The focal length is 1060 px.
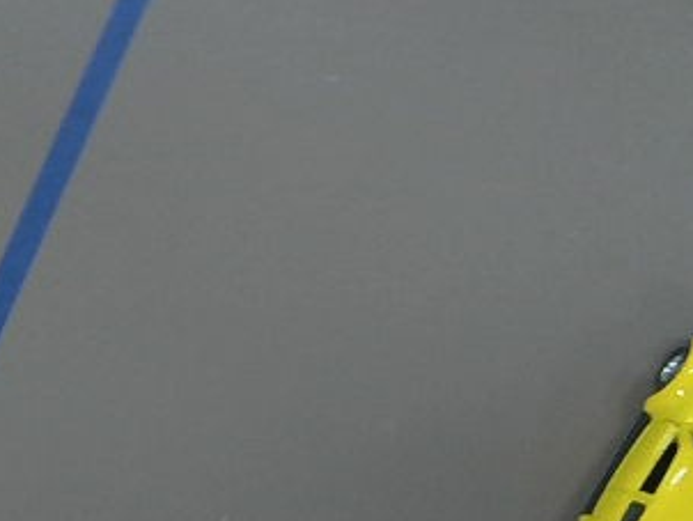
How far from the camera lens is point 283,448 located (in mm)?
349

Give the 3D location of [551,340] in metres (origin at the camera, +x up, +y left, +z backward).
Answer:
(-0.027, -0.068, -0.365)

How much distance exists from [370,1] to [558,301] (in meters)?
0.119

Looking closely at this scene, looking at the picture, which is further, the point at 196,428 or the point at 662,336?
the point at 662,336

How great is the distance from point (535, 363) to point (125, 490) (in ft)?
0.470

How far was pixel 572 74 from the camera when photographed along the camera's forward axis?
377 mm

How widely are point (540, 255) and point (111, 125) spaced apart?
15.0 cm

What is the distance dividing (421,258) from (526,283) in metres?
0.036

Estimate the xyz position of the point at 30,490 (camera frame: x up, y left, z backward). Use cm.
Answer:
(-7.5, 10.3, -33.7)

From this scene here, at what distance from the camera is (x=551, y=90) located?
0.376m

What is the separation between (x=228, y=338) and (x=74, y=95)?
0.096 m

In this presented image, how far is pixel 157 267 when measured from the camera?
35.2 cm

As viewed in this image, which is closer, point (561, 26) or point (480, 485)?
point (480, 485)

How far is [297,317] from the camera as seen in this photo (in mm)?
355

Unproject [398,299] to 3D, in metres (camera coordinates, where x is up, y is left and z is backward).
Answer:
(-0.013, -0.017, -0.360)

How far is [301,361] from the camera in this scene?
354 mm

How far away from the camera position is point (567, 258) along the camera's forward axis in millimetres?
369

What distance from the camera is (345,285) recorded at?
359 mm

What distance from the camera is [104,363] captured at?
34.6cm

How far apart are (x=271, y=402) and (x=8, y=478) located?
0.091 metres
